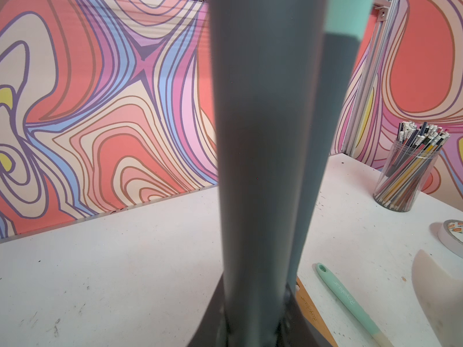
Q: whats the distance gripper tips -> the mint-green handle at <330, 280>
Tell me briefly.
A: approx 280 millimetres
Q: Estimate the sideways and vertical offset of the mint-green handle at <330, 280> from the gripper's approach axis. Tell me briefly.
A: You'd move 131 millimetres to the right and 202 millimetres down.
